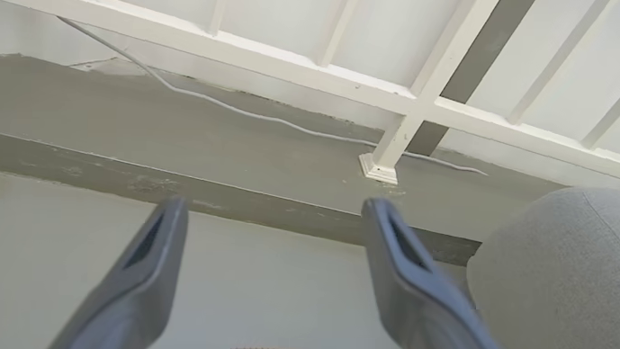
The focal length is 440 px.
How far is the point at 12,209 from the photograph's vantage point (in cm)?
60.4

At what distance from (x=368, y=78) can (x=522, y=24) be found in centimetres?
42.9

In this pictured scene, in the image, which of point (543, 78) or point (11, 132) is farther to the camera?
point (543, 78)

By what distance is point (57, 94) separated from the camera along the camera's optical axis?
2.411 feet

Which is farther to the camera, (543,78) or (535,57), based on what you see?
(535,57)

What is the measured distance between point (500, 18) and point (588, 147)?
317mm

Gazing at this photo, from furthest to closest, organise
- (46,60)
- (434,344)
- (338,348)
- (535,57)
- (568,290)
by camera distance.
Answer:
(535,57) > (46,60) > (338,348) > (568,290) > (434,344)

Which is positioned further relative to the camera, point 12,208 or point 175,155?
point 175,155

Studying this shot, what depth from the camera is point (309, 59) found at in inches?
30.14

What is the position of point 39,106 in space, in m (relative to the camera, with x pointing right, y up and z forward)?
(-0.454, 0.116, 0.690)

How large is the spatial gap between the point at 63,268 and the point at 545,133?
910 mm

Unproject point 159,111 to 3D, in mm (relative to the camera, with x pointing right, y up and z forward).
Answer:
(-286, 122, 814)

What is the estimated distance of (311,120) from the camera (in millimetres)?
998

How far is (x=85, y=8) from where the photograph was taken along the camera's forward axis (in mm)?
638

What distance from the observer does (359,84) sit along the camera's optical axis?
0.78 metres

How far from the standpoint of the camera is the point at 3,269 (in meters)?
0.53

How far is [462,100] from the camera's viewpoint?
105.6 centimetres

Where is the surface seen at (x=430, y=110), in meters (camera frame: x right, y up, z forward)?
(0.217, 0.118, 0.834)

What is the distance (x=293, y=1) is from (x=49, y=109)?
1.729 feet

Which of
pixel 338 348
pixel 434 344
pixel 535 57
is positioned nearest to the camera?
pixel 434 344

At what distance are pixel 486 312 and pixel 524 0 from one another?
634 millimetres

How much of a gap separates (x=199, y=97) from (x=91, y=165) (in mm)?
305

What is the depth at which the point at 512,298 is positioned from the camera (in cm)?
61.8
